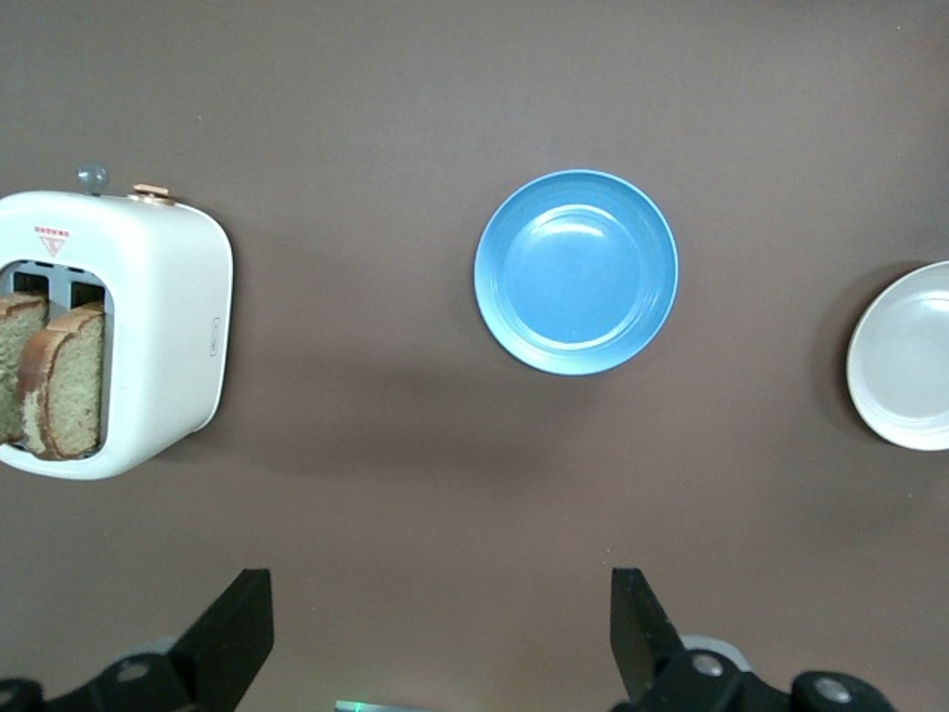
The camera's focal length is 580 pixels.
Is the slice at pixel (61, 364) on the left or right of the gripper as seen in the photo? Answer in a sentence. Horizontally, the slice at pixel (61, 364) is offset from the gripper to the left.
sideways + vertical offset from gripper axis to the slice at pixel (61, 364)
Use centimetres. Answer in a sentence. The in-plane displacement from the gripper axis to the slice at pixel (61, 364) amounts to 27.9 centimetres left and 4.1 centimetres up.
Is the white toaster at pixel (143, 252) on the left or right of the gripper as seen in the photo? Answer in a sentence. Horizontally, the white toaster at pixel (143, 252) is offset from the gripper to the left.
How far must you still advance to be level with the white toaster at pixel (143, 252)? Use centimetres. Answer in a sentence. In the pointing direction, the distance still to close between the jaws and the white toaster at pixel (143, 252) is 27.8 centimetres.
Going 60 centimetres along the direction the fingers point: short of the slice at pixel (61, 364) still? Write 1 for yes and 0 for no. 0
